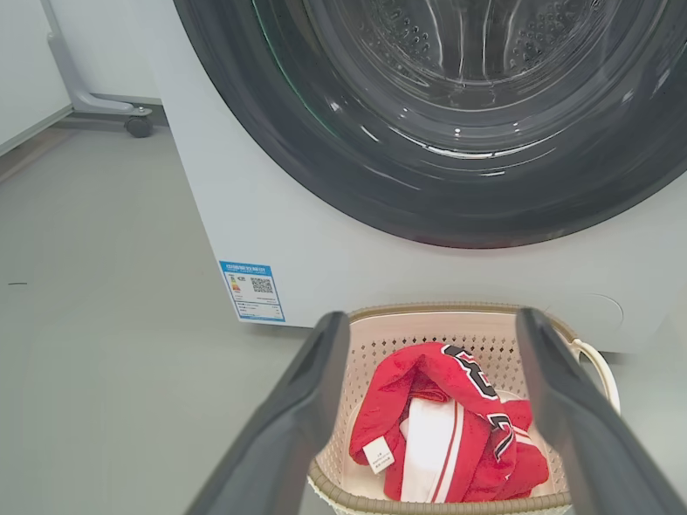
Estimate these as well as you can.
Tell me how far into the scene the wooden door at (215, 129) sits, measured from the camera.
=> I can't tell, because I don't see any wooden door.
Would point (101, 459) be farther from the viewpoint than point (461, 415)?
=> Yep.
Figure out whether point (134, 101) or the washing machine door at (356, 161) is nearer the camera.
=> The washing machine door at (356, 161).
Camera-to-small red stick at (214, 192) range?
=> No small red stick in view, so I can't say.
